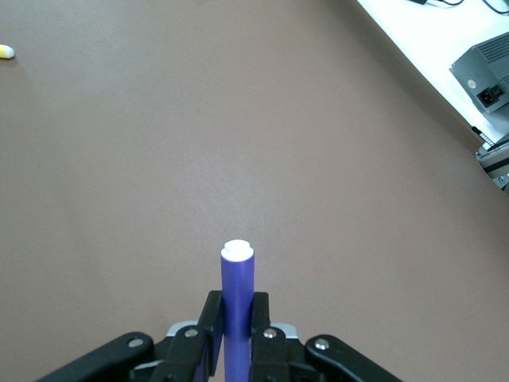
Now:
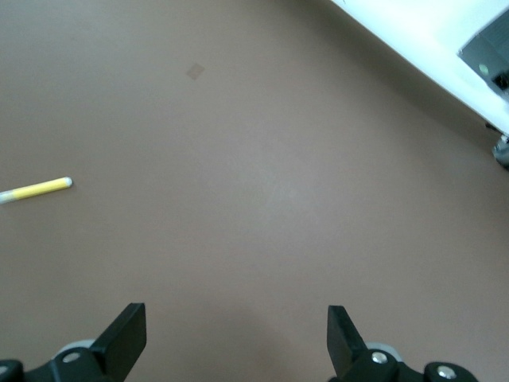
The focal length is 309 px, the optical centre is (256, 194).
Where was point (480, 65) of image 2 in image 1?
[469, 81]
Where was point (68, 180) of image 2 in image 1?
[10, 51]
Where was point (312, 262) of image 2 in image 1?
[284, 216]
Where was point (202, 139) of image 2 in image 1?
[191, 60]
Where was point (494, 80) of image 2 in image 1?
[479, 96]
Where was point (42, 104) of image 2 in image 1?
out of view
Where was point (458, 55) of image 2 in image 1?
[450, 69]
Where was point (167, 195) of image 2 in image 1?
[133, 103]
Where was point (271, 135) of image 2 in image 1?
[267, 79]
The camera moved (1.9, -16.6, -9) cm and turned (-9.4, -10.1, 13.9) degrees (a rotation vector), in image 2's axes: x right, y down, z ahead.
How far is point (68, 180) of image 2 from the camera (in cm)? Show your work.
In image 1: (10, 51)
Lens distortion: small
Corrected for the turn = (10, 51) rotated by (9.4, 10.1, -13.9) degrees = (45, 64)
Disparity in y = 64 - 180 = -116 px
Pixels from centre = 64 - 194 = -130 px
Depth = (focal length * move down - pixels from centre * move ahead) / disparity = (309 * (-16.6) - (-130) * (-9)) / (-116) = (-5129.4 - 1170) / (-116) = -6299.4 / (-116) = 54.3 cm
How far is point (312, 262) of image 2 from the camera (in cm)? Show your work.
In image 1: (284, 216)
Lens distortion: small
Corrected for the turn = (284, 216) rotated by (9.4, 10.1, -13.9) degrees = (339, 151)
Disparity in y = 151 - 262 = -111 px
Pixels from centre = 151 - 194 = -43 px
Depth = (focal length * move down - pixels from centre * move ahead) / disparity = (309 * (-16.6) - (-43) * (-9)) / (-111) = (-5129.4 - 387) / (-111) = -5516.4 / (-111) = 49.7 cm
